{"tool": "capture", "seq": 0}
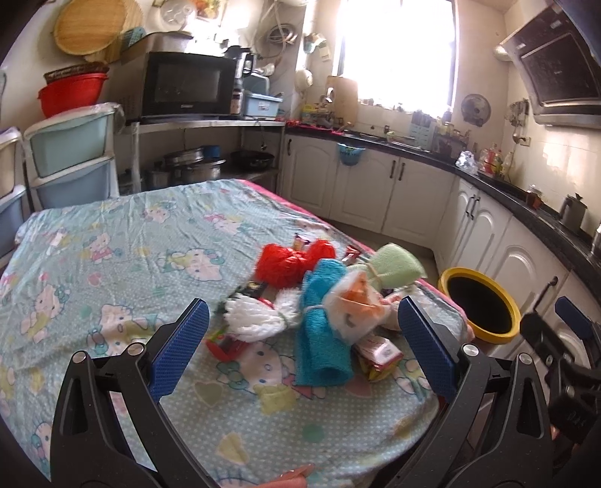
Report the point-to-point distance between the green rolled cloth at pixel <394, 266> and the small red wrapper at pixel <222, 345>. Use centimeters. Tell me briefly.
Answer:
Estimated: 25.2 cm.
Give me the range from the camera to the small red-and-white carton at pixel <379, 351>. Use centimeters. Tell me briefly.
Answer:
That's 21.3 cm.
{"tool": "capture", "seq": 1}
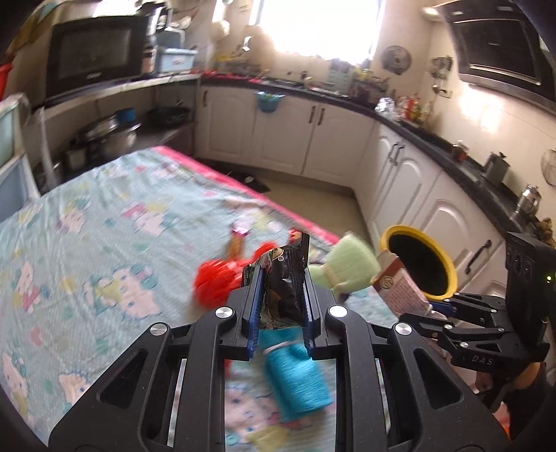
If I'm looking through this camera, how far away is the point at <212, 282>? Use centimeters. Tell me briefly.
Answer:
Its depth is about 23.1 cm.
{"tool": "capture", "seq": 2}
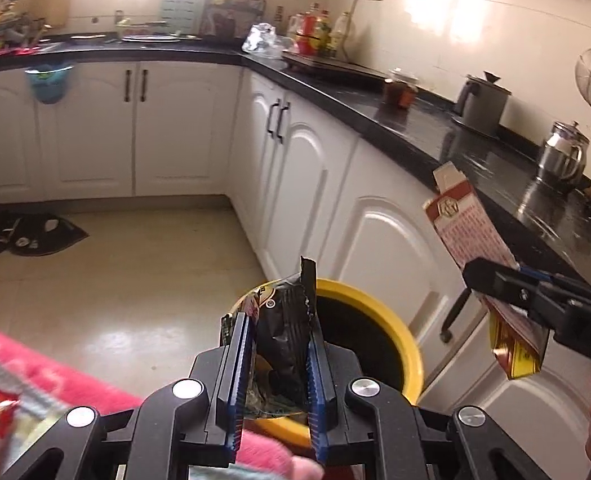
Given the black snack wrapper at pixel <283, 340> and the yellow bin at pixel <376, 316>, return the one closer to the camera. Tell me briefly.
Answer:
The black snack wrapper sits closer.
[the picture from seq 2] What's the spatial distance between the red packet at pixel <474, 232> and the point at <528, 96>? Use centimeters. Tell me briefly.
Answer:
I'd say 92.1 cm.
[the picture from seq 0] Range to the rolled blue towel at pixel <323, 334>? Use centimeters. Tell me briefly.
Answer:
Roughly 22.4 cm from the viewpoint.
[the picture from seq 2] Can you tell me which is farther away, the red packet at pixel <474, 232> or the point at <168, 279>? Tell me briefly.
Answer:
It would be the point at <168, 279>.
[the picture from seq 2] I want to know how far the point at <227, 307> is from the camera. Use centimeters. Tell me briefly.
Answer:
Roughly 114.5 cm.
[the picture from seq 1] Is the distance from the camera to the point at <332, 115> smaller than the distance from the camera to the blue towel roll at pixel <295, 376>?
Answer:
no
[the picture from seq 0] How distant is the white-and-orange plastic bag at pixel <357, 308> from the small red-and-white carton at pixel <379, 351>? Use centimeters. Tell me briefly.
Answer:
Roughly 6.1 cm in a straight line.
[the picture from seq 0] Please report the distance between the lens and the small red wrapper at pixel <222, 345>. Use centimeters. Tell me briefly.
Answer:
Roughly 20.6 cm.
